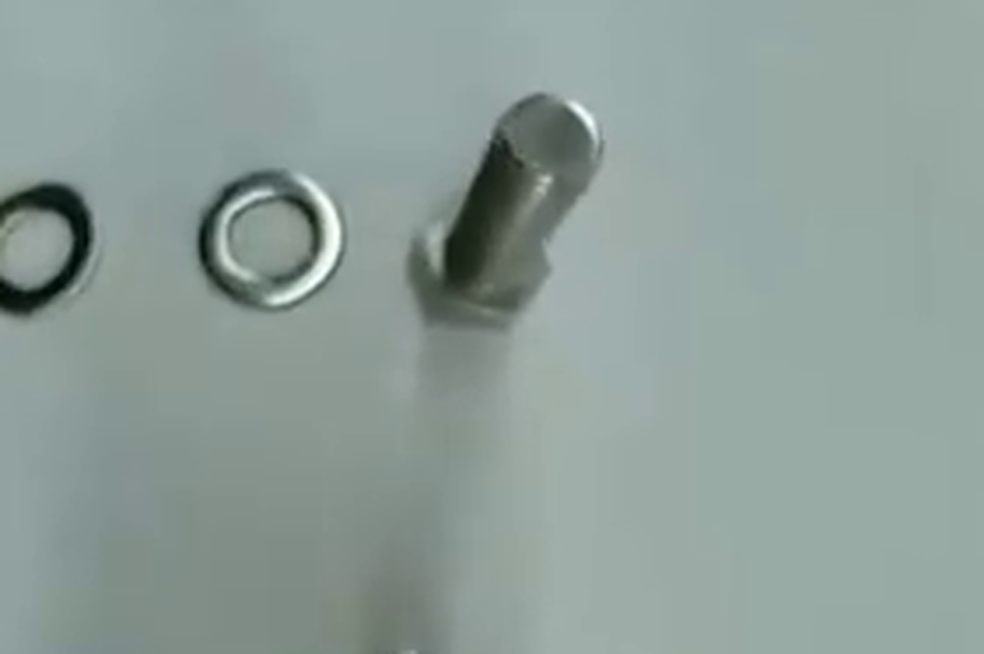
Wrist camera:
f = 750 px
Relative to the camera, the small washer at pixel 257,292 sits at a depth of 6.8 in.
To grasp the small washer at pixel 257,292, the gripper must open about 1.3 in.
